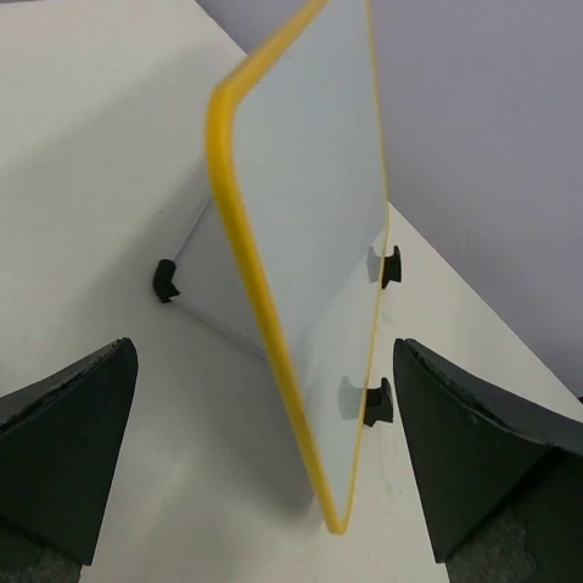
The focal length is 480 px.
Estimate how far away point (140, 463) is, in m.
0.21
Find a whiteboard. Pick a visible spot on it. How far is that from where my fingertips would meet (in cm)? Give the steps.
Where the fingertips would meet: pixel (266, 351), depth ≈ 14.9 cm
Whiteboard: pixel (293, 144), depth ≈ 16.4 cm
Forward = object depth - fingertip depth = 16.4 - 14.9 = 1.5 cm
Right of the fingertips ≈ 0.9 cm
Down from the fingertips ≈ -6.9 cm
Straight-line distance = √(forward² + right² + down²) = √(1.5² + 0.9² + (-6.9)²) = 7.1 cm
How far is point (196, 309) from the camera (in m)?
0.28
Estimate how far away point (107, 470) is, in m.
0.12
